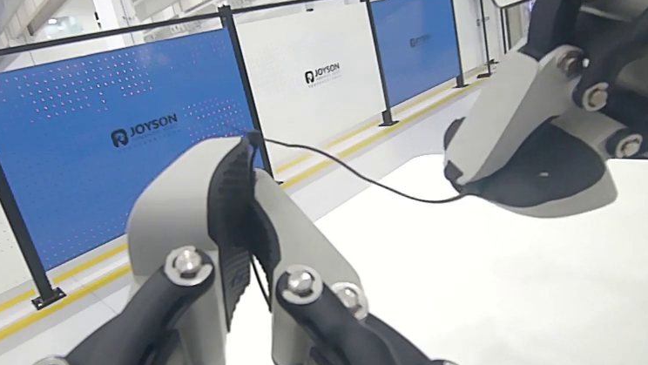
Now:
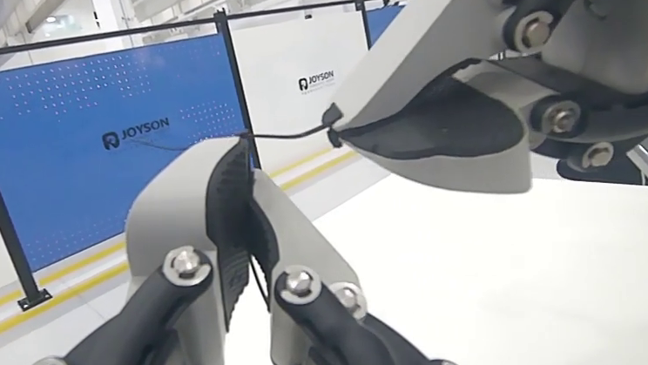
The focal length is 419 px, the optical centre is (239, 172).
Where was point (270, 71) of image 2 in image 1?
[275, 65]
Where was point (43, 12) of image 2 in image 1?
[45, 14]
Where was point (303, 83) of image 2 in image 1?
[309, 76]
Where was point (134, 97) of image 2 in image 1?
[141, 94]
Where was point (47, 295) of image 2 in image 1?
[61, 294]
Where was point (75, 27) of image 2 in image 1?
[76, 28]
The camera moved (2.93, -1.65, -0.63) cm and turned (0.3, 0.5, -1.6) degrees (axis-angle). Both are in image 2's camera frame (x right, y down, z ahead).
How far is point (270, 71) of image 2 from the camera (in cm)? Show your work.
In image 1: (275, 65)
Lens distortion: small
Corrected for the turn = (275, 65) rotated by (-0.3, -0.5, 1.6) degrees = (274, 68)
Shift in x = 274 − 270 = 4 px, too small to triangulate
Estimated depth ≈ 277.3 cm
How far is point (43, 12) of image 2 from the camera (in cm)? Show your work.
In image 1: (45, 14)
Lens distortion: small
Corrected for the turn = (45, 14) rotated by (-0.3, -0.5, 1.6) degrees = (45, 10)
Shift in x = 45 − 43 = 2 px, too small to triangulate
Estimated depth ≈ 600.7 cm
